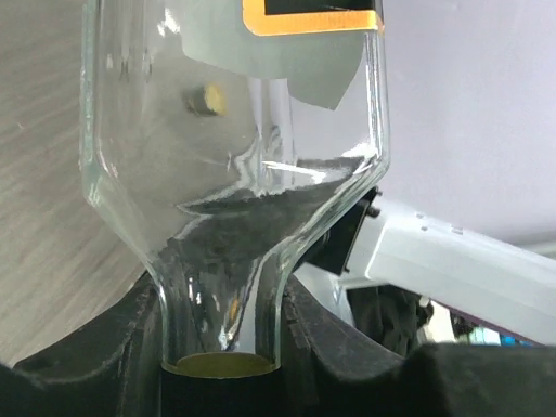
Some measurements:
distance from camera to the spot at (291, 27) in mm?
97 millimeters
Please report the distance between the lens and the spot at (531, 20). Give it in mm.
571 millimeters
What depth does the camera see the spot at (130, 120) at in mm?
94 millimeters
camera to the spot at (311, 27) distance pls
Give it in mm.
98 millimeters
